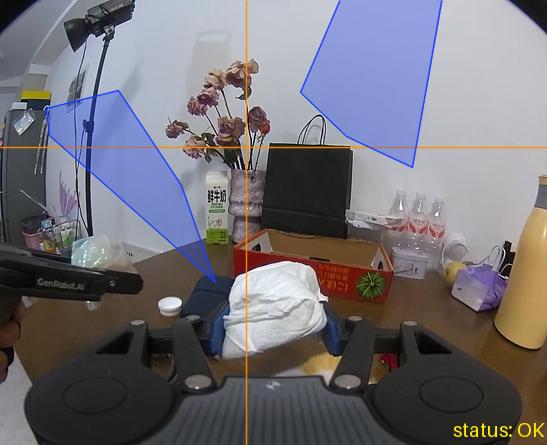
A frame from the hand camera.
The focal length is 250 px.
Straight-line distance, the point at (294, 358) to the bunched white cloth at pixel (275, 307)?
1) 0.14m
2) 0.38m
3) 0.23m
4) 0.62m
3
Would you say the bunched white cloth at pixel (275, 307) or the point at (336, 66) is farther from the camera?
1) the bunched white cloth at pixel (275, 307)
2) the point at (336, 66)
2
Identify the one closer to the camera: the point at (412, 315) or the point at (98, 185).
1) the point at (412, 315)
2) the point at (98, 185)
1
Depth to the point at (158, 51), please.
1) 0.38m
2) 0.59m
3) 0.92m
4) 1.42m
3
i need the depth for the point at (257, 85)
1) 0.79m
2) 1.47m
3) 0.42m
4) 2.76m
1
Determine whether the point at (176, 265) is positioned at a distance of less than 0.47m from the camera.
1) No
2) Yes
1
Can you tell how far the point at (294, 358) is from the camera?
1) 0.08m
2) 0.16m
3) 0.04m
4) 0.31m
4
